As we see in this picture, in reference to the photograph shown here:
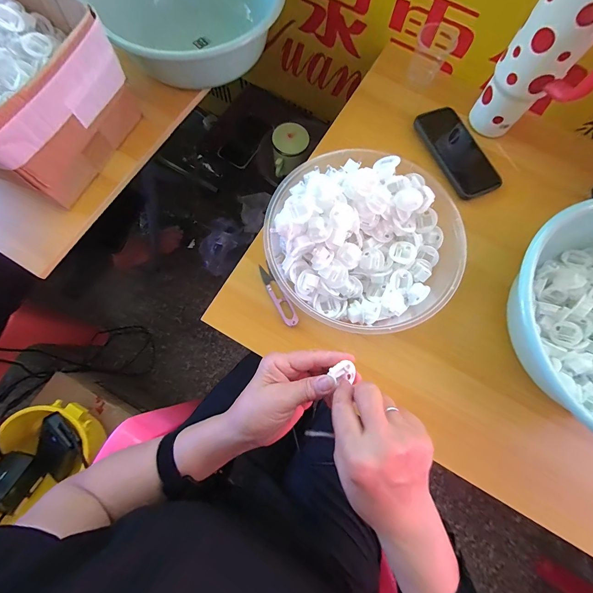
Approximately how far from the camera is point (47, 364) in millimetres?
847

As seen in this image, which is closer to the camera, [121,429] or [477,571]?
[121,429]

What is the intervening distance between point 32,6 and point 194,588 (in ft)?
2.304

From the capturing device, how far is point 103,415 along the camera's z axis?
0.616 m

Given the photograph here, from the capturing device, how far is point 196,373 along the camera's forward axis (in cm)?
94.2

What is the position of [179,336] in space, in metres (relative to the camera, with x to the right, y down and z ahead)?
(-0.363, 0.124, 0.963)

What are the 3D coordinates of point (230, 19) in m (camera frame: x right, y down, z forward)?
(-0.131, -0.552, 0.607)

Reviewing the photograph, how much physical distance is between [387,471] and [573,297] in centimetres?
37.8

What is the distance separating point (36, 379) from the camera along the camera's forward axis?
0.660 meters

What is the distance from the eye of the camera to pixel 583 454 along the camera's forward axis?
45.7 cm

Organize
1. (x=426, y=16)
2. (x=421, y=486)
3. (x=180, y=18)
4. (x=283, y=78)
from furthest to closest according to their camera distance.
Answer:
1. (x=283, y=78)
2. (x=180, y=18)
3. (x=426, y=16)
4. (x=421, y=486)

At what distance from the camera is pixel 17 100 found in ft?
1.092

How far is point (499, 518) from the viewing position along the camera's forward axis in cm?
83.7

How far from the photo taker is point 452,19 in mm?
489

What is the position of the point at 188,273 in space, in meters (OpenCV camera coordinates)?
(-0.350, -0.077, 1.003)

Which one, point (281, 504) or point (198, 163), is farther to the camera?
point (198, 163)

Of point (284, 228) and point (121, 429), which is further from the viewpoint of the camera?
point (121, 429)

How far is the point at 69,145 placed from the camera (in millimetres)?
406

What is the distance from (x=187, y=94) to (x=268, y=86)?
293mm

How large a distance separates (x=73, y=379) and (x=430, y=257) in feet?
2.417

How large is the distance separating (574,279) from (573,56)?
0.914 ft

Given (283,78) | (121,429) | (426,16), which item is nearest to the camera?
(121,429)

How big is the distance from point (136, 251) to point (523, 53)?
921 millimetres
